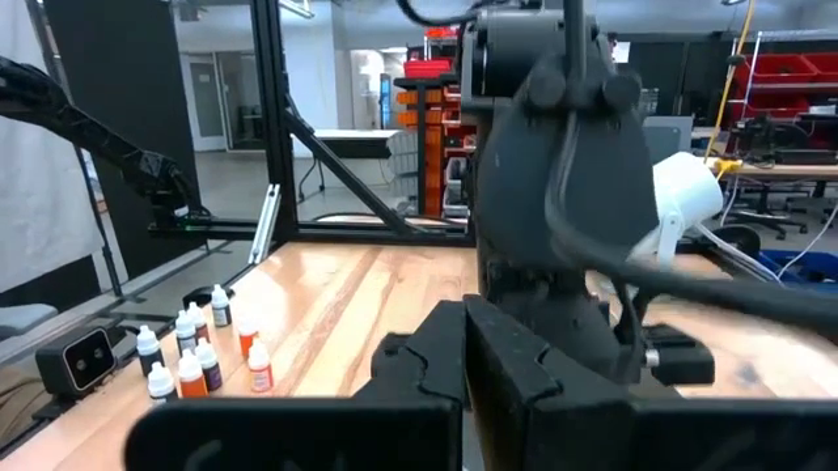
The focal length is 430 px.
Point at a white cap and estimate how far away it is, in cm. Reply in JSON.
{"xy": [147, 339], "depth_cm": 39.6}
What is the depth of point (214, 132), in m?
4.663
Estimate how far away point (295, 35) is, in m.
4.558
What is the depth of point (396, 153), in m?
2.910
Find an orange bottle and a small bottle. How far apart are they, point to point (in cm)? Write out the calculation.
Orange bottle: at (190, 373), depth: about 35.9 cm
Small bottle: at (204, 352), depth: about 37.6 cm
Gap in the image plane: about 1.4 cm
Depth gap = 37.6 - 35.9 = 1.7 cm
Straight-line distance = sqrt(gap in the image plane^2 + depth gap^2) = sqrt(1.4^2 + 1.7^2) = 2.2 cm
